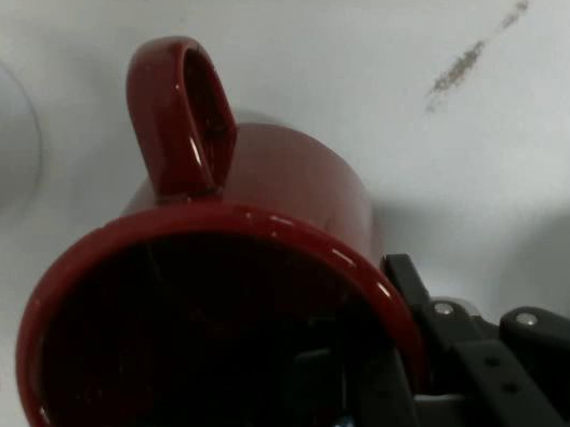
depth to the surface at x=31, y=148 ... 23.9 centimeters
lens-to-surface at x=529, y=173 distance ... 23.0 centimeters
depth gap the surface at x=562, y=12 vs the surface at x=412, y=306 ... 6.3 centimeters
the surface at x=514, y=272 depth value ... 23.8 centimeters
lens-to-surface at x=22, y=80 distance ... 23.9 centimeters
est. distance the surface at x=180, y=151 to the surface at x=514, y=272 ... 14.9 centimeters
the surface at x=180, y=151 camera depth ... 13.8 centimeters
